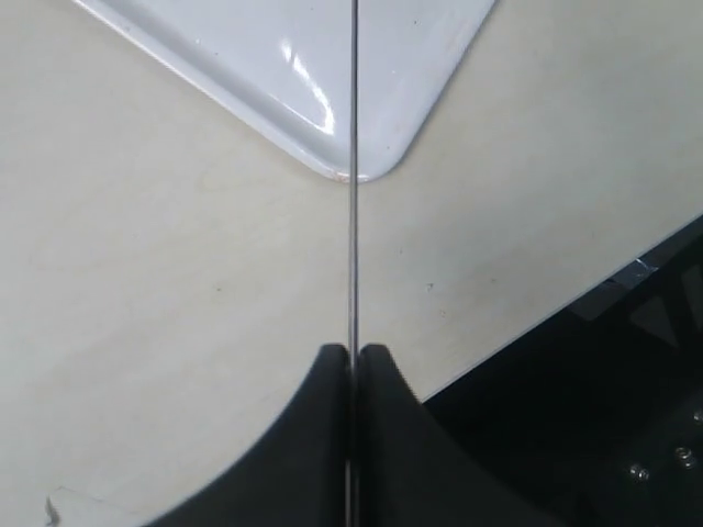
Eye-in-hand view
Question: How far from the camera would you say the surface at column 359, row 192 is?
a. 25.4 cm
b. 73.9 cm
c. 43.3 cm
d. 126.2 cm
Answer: a

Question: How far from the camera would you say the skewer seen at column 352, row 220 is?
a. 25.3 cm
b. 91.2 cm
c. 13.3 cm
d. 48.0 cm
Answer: a

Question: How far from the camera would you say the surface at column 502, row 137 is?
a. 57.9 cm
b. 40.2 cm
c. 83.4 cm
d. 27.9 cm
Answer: d

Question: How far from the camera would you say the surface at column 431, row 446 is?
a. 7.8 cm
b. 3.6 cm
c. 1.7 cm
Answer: a

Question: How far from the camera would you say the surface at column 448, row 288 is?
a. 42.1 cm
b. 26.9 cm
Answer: b

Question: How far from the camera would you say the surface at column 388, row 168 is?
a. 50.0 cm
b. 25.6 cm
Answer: b

